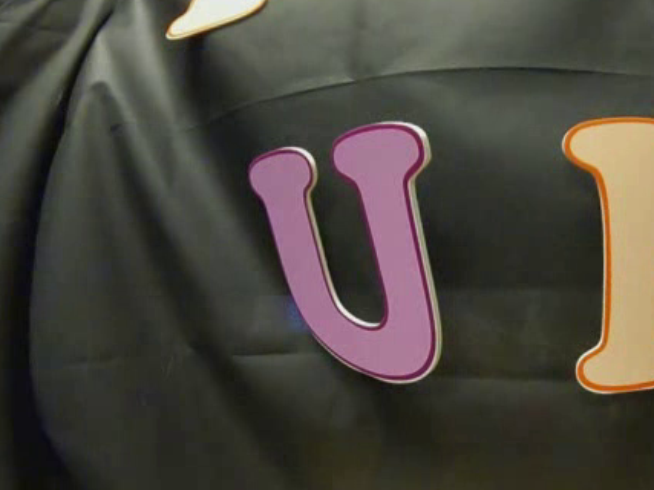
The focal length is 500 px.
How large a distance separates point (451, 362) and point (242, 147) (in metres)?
0.398

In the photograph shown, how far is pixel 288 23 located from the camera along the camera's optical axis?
596 millimetres

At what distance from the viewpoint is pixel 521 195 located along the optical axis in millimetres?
463

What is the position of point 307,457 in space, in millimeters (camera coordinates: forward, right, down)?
(606, -40, 316)

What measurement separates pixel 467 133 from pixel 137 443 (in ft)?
1.948

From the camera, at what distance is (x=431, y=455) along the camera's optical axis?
0.530 metres

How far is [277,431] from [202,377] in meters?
0.132

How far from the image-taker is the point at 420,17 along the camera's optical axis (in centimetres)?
52.1

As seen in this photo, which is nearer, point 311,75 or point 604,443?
point 604,443

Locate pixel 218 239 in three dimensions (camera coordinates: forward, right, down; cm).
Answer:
(63.5, -14.3, -1.3)

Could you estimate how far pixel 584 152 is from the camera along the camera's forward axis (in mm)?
432

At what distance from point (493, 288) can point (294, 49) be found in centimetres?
42.1

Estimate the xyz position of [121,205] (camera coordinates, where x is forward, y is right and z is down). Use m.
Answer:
(0.644, -0.288, -0.076)

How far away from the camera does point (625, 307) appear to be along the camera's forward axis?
1.362ft

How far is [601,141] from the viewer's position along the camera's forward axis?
0.424m

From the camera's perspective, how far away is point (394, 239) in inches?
20.50

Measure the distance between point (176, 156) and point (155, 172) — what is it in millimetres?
37

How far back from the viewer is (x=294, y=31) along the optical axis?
1.942 ft

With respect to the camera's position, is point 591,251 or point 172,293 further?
point 172,293

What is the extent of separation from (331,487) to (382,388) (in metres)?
0.196

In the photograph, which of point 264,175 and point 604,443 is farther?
point 264,175
